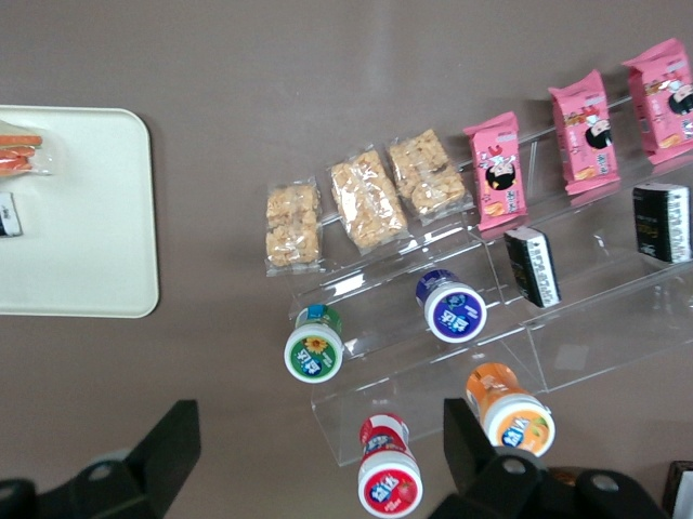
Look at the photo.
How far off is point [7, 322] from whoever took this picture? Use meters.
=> 0.565 meters
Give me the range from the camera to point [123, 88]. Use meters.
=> 0.508 meters
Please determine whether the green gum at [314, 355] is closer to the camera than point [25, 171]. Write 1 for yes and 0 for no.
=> 1
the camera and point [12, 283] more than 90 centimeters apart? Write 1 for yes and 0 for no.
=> 0
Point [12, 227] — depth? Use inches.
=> 20.6 inches
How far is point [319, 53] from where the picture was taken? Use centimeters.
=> 50.0 centimeters
